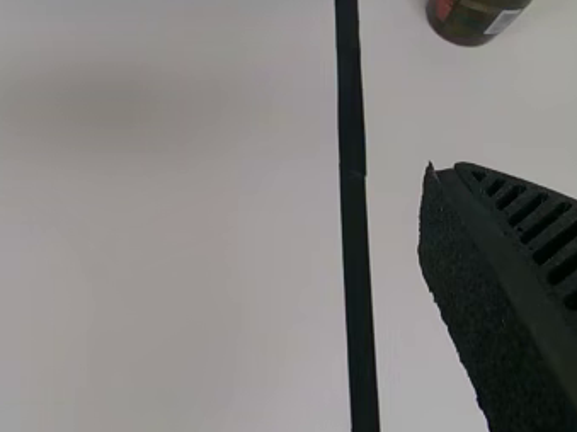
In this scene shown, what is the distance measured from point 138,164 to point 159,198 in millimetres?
29

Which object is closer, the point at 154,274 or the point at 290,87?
the point at 154,274

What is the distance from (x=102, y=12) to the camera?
49.5 cm

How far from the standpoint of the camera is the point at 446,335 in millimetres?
449

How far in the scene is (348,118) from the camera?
493mm

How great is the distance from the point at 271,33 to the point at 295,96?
5.8 cm

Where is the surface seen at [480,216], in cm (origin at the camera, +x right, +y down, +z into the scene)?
(2.7, 0.0, 9.8)

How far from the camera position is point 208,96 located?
483 mm

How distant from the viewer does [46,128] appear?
0.46m

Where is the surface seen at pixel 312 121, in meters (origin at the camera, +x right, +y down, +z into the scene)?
(0.017, -0.069, 0.488)

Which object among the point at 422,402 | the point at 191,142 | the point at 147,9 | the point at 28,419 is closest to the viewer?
the point at 28,419

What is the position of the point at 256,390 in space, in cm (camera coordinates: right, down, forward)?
(-2.0, 10.5, 42.1)

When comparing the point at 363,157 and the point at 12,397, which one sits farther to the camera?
the point at 363,157

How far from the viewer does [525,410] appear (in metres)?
0.08

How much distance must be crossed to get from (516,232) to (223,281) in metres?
0.35

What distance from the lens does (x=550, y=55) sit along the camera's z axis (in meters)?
0.54

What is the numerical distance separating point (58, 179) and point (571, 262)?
40.8 cm

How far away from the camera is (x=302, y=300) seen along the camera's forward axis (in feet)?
1.45

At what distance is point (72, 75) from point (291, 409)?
276 mm

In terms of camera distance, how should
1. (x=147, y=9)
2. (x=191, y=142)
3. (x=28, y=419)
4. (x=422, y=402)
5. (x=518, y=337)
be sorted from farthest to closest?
(x=147, y=9), (x=191, y=142), (x=422, y=402), (x=28, y=419), (x=518, y=337)

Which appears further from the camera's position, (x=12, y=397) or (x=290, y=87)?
(x=290, y=87)

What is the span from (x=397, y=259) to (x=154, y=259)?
16.2 centimetres

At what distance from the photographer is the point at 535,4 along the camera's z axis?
1.811 ft
